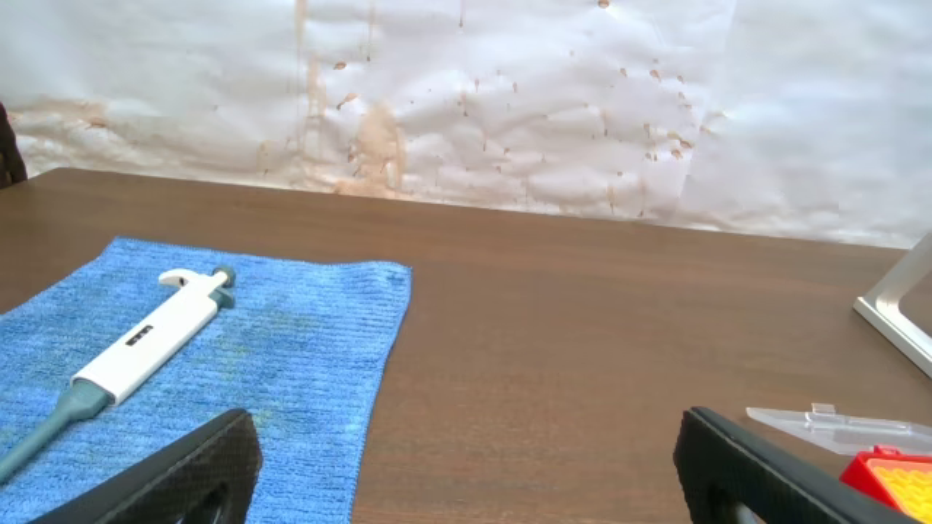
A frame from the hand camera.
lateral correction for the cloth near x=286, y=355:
left by 14 centimetres
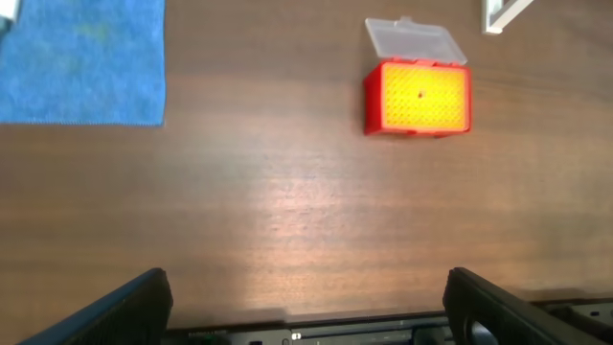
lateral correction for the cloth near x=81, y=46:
left by 27 centimetres
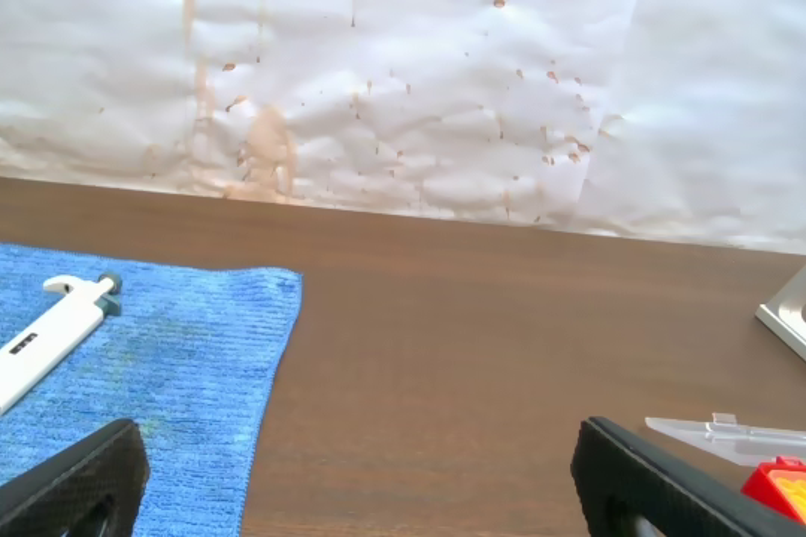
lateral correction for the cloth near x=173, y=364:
left by 14 centimetres
